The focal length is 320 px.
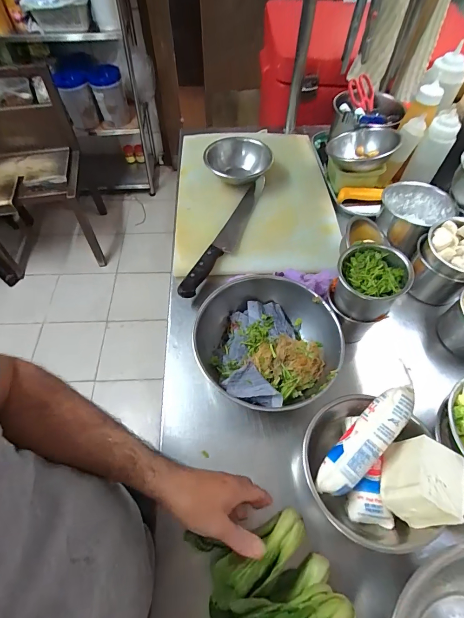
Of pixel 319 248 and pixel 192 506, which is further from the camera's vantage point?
pixel 319 248

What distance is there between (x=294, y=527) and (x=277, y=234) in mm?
524

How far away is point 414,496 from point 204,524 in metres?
0.227

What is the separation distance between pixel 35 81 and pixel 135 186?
70.8 centimetres

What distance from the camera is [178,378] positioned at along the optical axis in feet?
1.726

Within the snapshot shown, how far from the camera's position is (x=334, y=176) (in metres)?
0.742

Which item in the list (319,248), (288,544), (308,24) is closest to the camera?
(288,544)

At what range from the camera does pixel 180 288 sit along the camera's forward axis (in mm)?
566

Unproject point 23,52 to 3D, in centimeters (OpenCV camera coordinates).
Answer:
(-105.7, -130.2, 161.1)

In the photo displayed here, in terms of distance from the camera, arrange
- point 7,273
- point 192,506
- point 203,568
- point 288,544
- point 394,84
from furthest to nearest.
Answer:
point 7,273 > point 394,84 > point 203,568 > point 288,544 > point 192,506

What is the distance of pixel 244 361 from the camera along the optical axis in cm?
48.9

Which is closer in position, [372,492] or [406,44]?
[372,492]

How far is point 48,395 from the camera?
329 mm

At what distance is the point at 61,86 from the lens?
5.185 ft

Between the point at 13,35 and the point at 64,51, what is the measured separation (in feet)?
0.759

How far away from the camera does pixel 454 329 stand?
0.550 m

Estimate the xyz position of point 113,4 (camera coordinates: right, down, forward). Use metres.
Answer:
(-0.495, -1.271, 1.325)

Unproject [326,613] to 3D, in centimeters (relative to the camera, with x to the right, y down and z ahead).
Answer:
(9.2, 29.8, 31.1)

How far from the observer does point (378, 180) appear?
0.769m

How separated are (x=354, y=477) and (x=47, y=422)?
0.351 meters

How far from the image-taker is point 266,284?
0.531 metres

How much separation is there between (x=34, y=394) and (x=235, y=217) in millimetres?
512

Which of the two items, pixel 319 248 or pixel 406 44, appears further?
pixel 406 44
